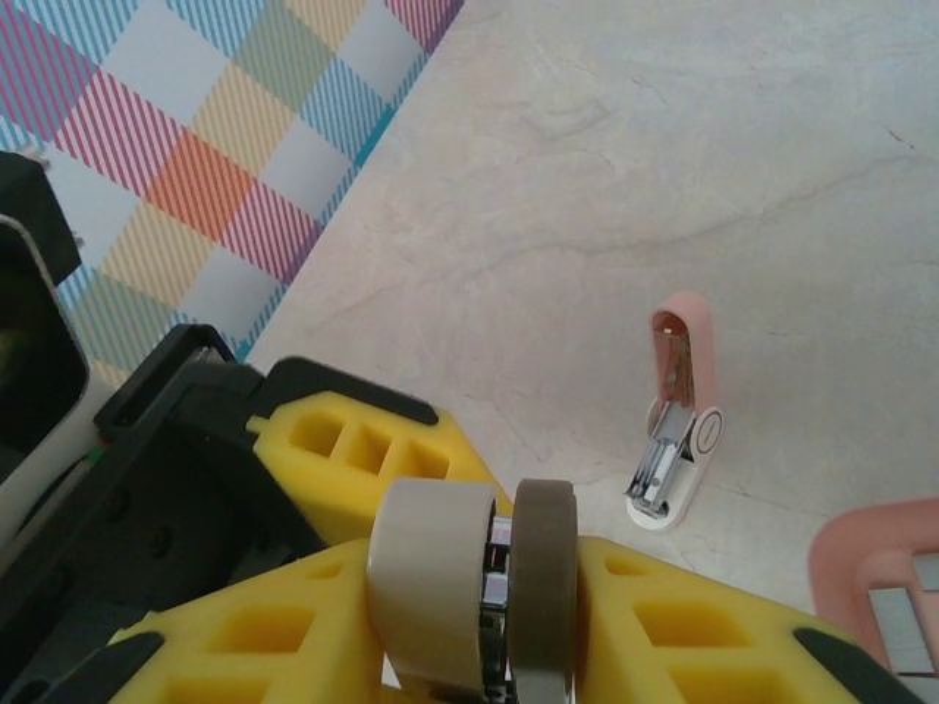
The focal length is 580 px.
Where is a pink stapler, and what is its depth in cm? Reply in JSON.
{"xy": [685, 418], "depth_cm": 27.0}
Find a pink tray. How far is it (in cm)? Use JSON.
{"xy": [861, 550], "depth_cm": 21.3}
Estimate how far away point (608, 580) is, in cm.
7.5
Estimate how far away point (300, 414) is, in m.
0.125
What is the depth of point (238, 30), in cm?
60.9
